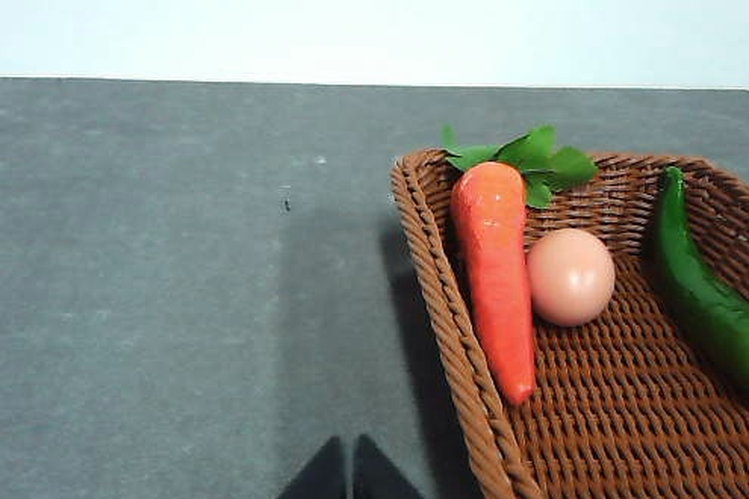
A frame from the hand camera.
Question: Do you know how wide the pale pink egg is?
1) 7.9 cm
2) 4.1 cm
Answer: 2)

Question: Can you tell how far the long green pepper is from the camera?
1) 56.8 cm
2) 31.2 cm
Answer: 2)

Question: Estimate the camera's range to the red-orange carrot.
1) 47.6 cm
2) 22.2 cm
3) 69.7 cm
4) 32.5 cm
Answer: 4)

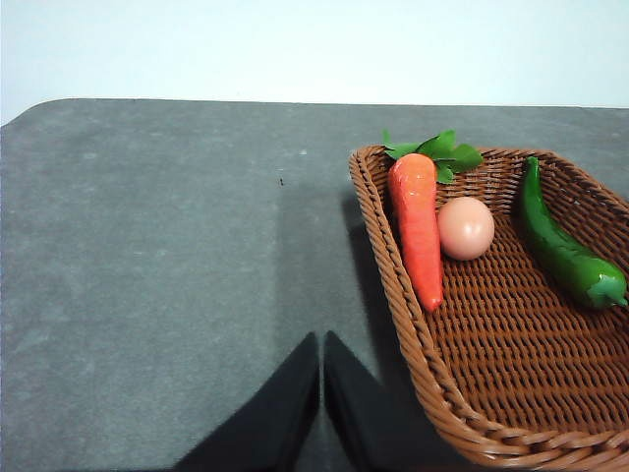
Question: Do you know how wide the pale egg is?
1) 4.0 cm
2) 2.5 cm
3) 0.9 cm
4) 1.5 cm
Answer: 1)

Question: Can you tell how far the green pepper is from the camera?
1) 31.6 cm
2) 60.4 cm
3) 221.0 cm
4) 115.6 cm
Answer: 1)

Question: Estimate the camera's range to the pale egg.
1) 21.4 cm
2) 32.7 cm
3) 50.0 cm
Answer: 2)

